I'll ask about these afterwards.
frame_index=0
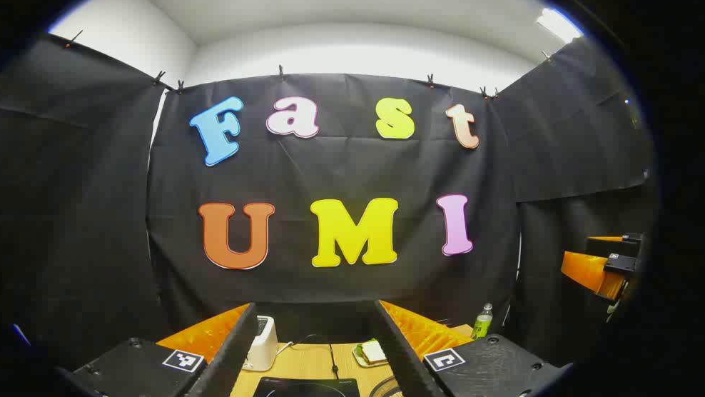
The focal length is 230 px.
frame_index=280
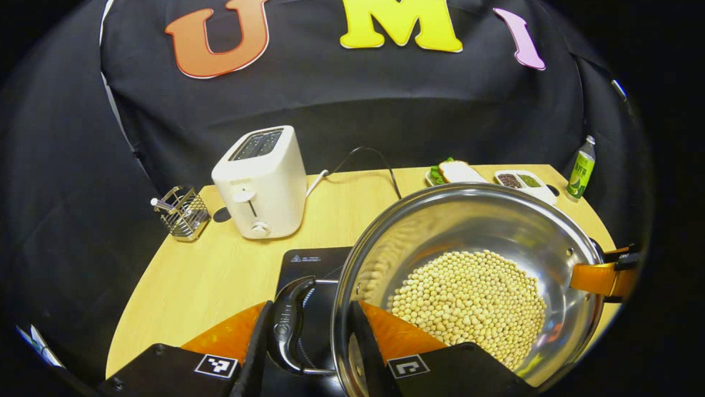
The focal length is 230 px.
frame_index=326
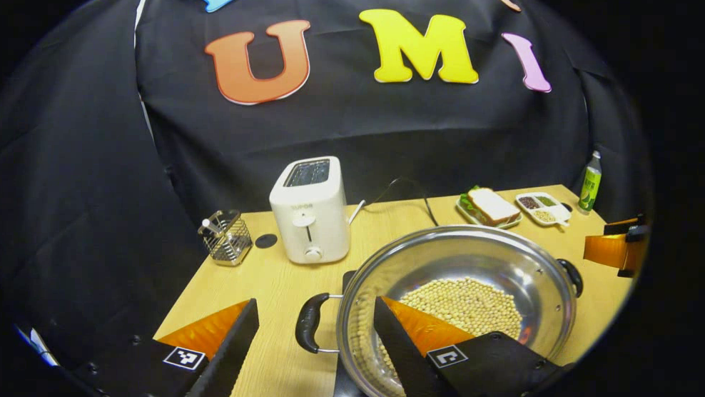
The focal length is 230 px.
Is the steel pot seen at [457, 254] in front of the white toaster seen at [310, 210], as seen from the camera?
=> Yes
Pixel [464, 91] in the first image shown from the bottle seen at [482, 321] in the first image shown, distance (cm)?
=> 131.6 cm
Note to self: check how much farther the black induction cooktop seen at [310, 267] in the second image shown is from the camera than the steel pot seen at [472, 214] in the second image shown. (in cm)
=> 6.2 cm
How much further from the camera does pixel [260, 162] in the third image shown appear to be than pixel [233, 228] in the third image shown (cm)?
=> 18.4 cm
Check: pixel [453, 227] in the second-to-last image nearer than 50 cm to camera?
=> Yes
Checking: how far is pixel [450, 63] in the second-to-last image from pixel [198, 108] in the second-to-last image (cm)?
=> 66.8 cm
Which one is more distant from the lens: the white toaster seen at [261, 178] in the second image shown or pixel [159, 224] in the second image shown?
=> Pixel [159, 224] in the second image shown
